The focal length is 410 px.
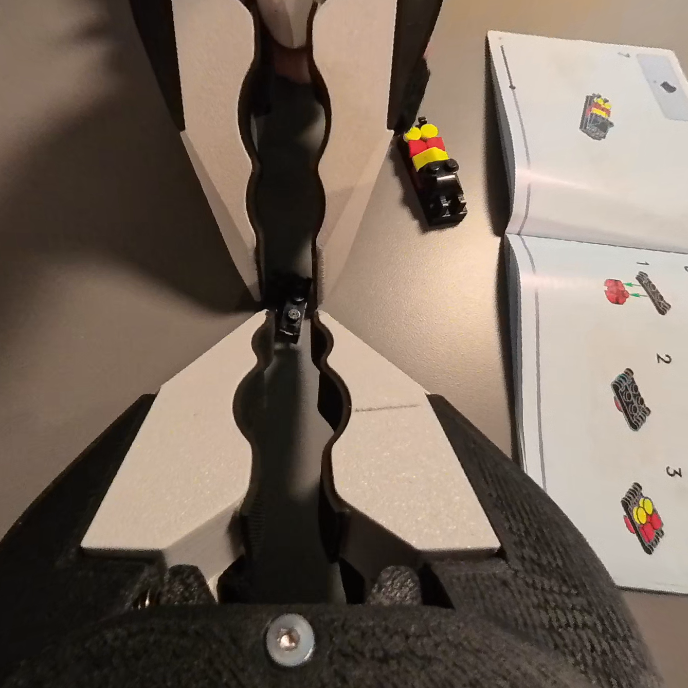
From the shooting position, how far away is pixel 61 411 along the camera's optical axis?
5.49 inches

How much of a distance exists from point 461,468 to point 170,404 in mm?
62

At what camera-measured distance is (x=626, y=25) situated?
260mm

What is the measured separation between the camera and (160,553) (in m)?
0.060

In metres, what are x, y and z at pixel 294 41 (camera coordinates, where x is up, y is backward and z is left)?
(0.111, -0.154, 0.020)

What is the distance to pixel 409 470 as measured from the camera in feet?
0.258

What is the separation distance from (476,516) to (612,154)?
0.204m

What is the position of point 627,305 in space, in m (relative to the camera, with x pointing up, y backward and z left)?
(0.015, -0.180, -0.110)

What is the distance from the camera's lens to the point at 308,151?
198 millimetres

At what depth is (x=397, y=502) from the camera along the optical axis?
0.072 meters

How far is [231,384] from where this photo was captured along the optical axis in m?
0.096

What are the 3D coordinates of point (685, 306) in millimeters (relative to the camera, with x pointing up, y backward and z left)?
(14, -183, -132)

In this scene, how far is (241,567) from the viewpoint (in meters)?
0.131

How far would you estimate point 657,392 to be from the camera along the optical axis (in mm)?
172

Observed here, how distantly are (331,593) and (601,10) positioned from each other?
33.6cm
